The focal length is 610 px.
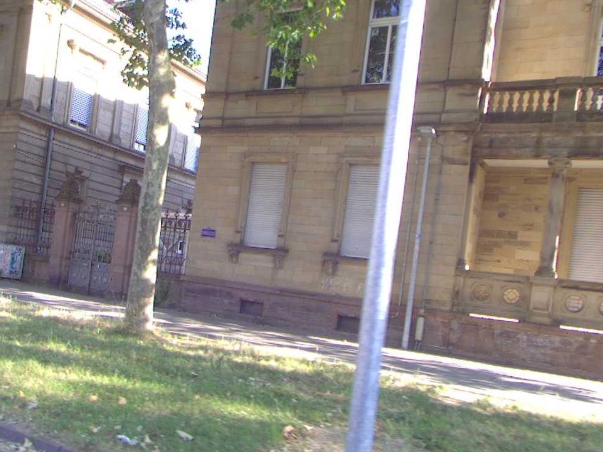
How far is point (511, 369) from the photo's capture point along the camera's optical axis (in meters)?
12.0

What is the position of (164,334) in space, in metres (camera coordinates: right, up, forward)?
(-2.40, -1.82, 10.35)

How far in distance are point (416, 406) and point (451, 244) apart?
682cm

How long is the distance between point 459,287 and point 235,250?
17.7ft

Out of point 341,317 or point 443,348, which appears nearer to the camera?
point 443,348

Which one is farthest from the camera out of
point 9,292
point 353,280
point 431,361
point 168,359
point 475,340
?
point 9,292

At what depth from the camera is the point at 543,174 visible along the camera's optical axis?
47.9 feet

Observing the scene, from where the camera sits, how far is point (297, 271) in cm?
1459

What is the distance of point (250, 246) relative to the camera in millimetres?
15411

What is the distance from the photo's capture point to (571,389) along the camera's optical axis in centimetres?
1023

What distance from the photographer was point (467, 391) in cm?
868

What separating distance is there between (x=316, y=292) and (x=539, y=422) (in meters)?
7.64

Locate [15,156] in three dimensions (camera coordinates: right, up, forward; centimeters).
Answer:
(-943, 226, 1929)

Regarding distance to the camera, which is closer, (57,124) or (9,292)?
(9,292)

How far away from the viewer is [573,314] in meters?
12.3

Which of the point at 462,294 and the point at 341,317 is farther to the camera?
the point at 341,317

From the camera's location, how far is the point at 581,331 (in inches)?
483

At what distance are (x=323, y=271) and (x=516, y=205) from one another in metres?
4.61

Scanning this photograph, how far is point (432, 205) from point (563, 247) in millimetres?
3171

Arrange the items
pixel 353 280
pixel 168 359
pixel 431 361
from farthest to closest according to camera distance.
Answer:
1. pixel 353 280
2. pixel 431 361
3. pixel 168 359

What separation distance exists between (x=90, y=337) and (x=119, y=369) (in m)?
2.56

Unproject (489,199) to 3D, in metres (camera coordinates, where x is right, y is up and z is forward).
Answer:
(4.33, 0.56, 15.01)

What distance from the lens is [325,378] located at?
26.1ft
